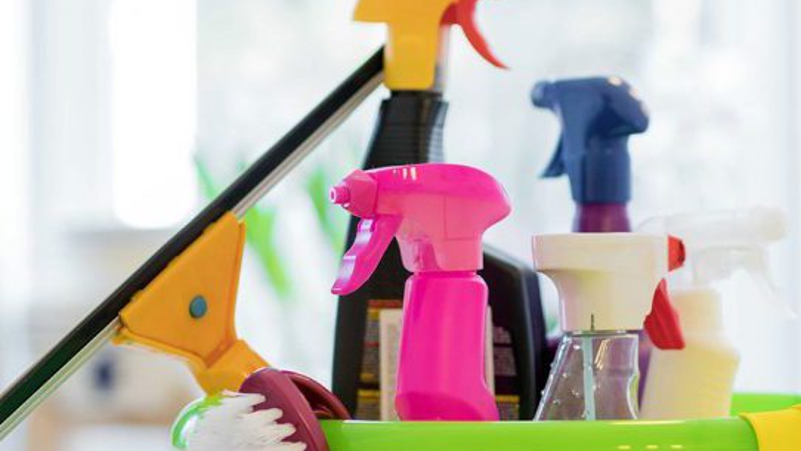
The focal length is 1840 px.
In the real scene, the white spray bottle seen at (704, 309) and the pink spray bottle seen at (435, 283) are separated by 18.5 centimetres, point to point.
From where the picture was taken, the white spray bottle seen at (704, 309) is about 94.8 centimetres away.
